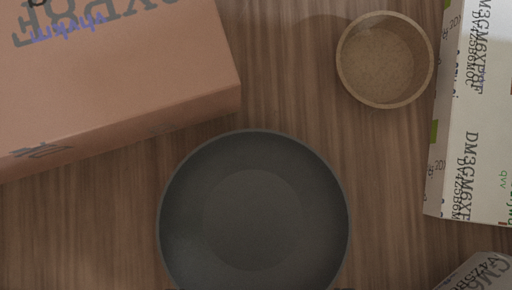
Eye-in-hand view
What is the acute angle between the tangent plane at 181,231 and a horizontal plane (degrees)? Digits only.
40
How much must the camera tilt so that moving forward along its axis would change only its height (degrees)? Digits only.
4
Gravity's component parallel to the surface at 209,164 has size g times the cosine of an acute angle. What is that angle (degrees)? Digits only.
50
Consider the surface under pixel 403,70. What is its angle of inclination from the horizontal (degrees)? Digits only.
0
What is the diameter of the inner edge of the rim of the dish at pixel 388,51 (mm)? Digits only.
50
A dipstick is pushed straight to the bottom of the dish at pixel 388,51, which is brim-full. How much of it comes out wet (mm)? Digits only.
12
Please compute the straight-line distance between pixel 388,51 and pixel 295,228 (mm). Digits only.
115
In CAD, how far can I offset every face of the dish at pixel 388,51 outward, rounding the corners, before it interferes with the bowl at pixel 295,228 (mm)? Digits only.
38
